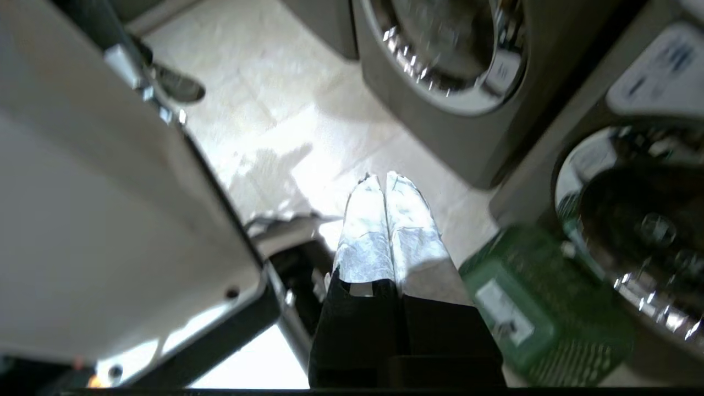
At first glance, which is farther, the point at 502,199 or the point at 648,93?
the point at 502,199

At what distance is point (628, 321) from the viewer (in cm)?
78.5

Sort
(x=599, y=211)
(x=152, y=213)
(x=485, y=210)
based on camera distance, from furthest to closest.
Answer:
(x=485, y=210) → (x=599, y=211) → (x=152, y=213)

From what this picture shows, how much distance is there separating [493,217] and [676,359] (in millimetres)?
553

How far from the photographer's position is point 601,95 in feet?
1.798

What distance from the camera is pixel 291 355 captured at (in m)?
0.247

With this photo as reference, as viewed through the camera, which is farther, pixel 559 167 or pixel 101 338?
pixel 559 167

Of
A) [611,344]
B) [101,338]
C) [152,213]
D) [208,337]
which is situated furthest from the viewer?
[611,344]

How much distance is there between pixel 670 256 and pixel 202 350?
29.98 inches

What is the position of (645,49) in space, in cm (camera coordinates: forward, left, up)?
(45.1, -37.6, 19.1)

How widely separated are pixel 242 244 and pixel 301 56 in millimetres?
1388

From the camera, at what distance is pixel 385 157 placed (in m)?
1.317

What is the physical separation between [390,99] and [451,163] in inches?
12.49

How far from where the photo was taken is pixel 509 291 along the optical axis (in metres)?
1.108

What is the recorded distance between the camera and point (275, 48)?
1535 mm

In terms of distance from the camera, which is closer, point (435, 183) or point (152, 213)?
point (152, 213)

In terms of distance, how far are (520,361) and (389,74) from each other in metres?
0.968

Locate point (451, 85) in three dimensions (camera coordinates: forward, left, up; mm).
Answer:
(911, -252, 289)

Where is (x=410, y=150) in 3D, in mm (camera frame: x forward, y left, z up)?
(1312, -212, 174)

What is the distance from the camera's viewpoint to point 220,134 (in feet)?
4.687

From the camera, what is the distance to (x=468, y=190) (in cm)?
123.7

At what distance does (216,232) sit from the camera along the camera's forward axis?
236mm

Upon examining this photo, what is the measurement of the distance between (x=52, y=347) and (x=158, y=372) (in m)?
0.079
